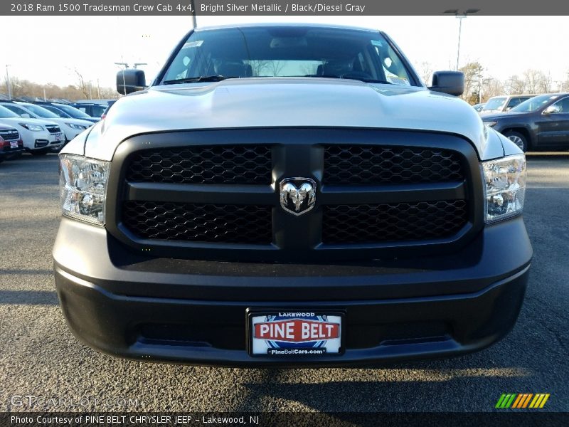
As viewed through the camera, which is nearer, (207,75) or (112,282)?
(112,282)

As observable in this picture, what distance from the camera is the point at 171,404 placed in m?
1.99

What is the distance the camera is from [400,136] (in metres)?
1.62

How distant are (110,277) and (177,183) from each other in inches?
16.2

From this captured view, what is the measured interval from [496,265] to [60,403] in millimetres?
1929

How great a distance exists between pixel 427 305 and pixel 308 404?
777 mm

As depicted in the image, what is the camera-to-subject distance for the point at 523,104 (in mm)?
12359

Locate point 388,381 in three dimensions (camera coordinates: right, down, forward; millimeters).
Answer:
(506, 817, 2156)

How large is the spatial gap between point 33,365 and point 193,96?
158cm

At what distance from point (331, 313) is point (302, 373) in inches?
31.1

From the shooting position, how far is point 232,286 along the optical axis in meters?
1.55

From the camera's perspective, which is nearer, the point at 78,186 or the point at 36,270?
the point at 78,186

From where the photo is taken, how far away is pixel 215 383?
214 centimetres

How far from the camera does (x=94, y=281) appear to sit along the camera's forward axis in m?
1.61

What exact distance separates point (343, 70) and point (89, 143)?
181 centimetres

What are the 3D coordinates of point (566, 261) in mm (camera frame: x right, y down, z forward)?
(2416, 411, 3805)

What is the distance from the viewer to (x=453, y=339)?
169 cm

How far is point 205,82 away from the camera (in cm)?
264

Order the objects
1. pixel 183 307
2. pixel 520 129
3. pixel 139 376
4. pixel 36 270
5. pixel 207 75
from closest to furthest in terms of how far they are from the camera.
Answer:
pixel 183 307
pixel 139 376
pixel 207 75
pixel 36 270
pixel 520 129

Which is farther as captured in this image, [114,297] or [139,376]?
[139,376]

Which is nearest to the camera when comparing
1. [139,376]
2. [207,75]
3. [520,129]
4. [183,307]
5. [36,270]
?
[183,307]

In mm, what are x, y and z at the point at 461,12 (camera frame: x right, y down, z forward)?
(11799, -13359, 29531)

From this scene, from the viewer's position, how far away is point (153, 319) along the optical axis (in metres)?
1.60
